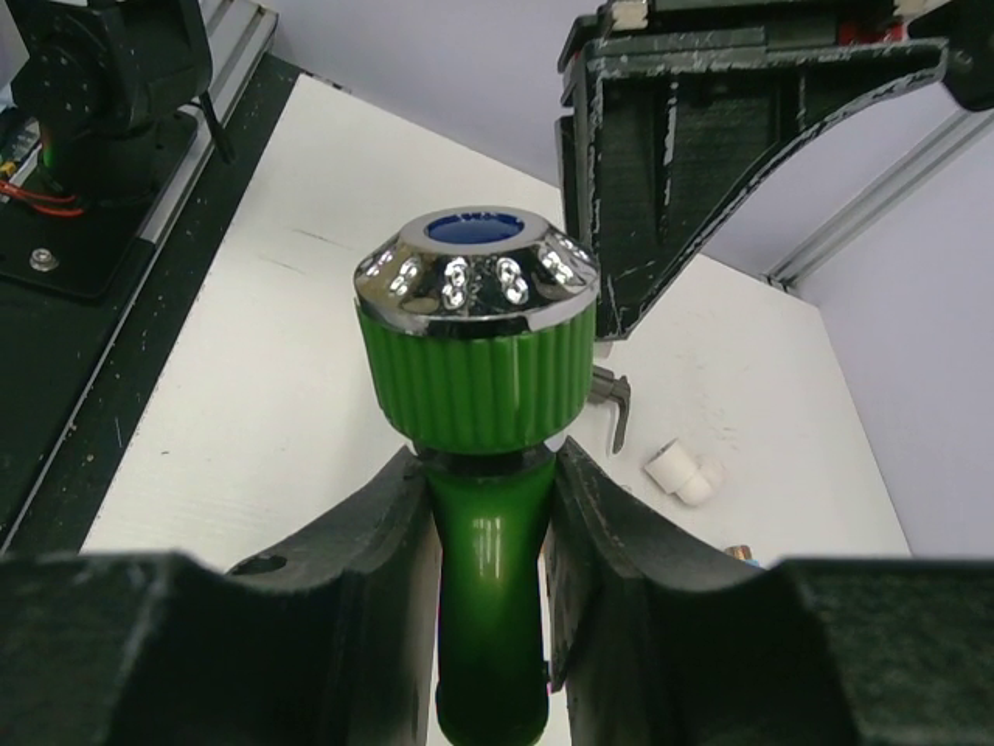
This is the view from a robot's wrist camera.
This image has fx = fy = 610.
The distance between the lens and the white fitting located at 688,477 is 479 millimetres.
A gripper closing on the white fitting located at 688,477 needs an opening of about 35 millimetres.
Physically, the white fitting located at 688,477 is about 57 millimetres in length.
